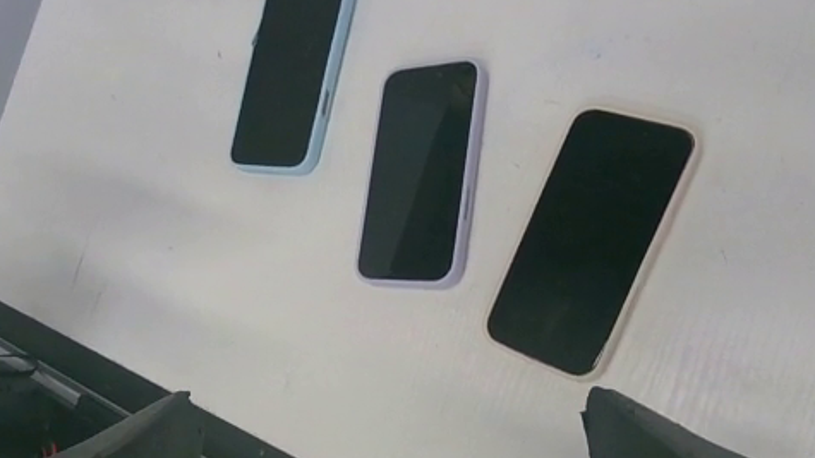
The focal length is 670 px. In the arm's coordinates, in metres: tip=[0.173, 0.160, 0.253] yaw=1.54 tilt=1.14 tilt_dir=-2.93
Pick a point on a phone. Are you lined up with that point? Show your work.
Phone: pixel (611, 184)
Where the gripper would land if lowered vertically: (606, 430)
Gap right in the image: about 0.014 m
Gap up in the image: about 0.136 m
Image right, in the arm's axes = (cos(yaw), sin(yaw)) = (cos(1.54), sin(1.54)) = (0.031, 1.000)
Image up, in the arm's axes = (-sin(yaw), cos(yaw)) = (-1.000, 0.031)
Move = gap right * image right + gap up * image up = 0.014 * (0.031, 1.000) + 0.136 * (-1.000, 0.031) = (-0.136, 0.018) m
New position = tip + move = (0.173, 0.160) + (-0.136, 0.018) = (0.037, 0.178) m
Distance to move = sqrt((-0.136)^2 + 0.018^2) = 0.137 m
Lined up (within 0.02 m)? 0.137 >= 0.02, so no
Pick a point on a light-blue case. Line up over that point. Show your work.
Light-blue case: pixel (325, 100)
Where the gripper would land if lowered vertically: (606, 430)
Gap right in the image: about -0.186 m
Gap up in the image: about 0.244 m
Image right, in the arm's axes = (cos(yaw), sin(yaw)) = (cos(1.54), sin(1.54)) = (0.031, 1.000)
Image up, in the arm's axes = (-sin(yaw), cos(yaw)) = (-1.000, 0.031)
Move = gap right * image right + gap up * image up = -0.186 * (0.031, 1.000) + 0.244 * (-1.000, 0.031) = (-0.250, -0.178) m
New position = tip + move = (0.173, 0.160) + (-0.250, -0.178) = (-0.077, -0.018) m
Distance to move = sqrt((-0.250)^2 + (-0.178)^2) = 0.307 m
Lined up already (within 0.02 m)? 0.307 >= 0.02, so no
